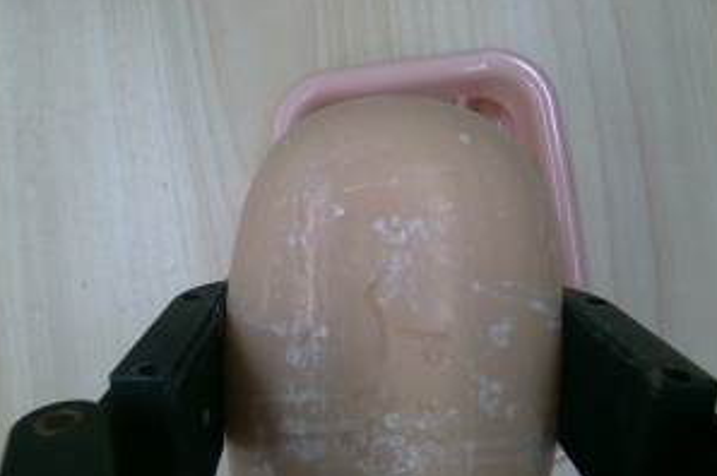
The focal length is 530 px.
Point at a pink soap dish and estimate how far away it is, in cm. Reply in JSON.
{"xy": [489, 80], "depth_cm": 15.2}
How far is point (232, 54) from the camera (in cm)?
18.8
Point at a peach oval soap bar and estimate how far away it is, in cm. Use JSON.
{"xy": [393, 344], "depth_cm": 7.3}
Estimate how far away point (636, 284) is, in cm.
18.0
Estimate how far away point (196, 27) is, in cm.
18.9
